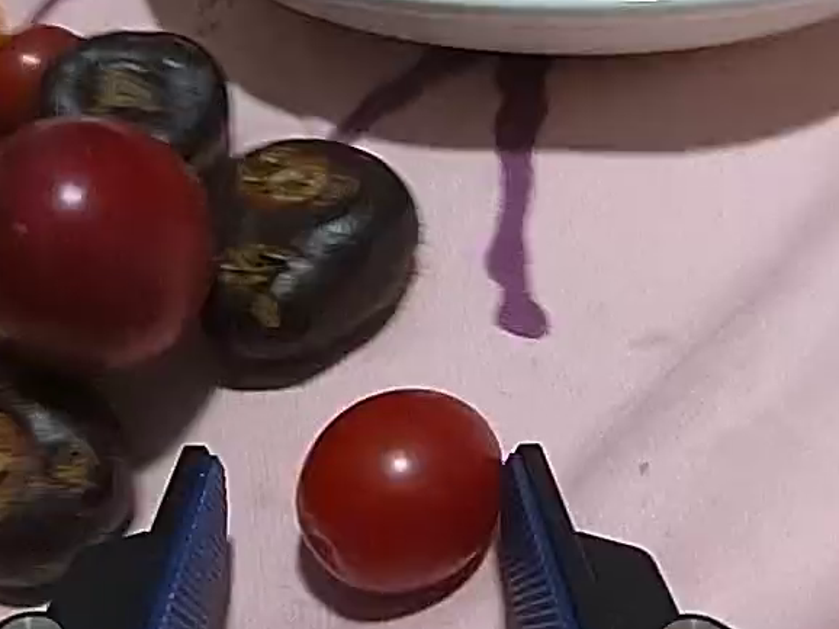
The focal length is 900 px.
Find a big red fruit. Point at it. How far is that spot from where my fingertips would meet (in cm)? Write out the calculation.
Where the fingertips would meet: at (374, 493), depth ≈ 12.9 cm
Big red fruit: at (89, 241), depth ≈ 12.2 cm
Ahead = object depth - fingertip depth = 12.2 - 12.9 = -0.7 cm
Right of the fingertips ≈ -4.0 cm
Down from the fingertips ≈ -3.7 cm
Straight-line distance = √(ahead² + right² + down²) = √((-0.7)² + (-4.0)² + (-3.7)²) = 5.5 cm
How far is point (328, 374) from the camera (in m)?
0.155
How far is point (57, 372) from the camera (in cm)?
13.9
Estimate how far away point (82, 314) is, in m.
0.124
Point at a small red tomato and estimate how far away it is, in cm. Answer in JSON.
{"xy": [398, 493], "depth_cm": 11.4}
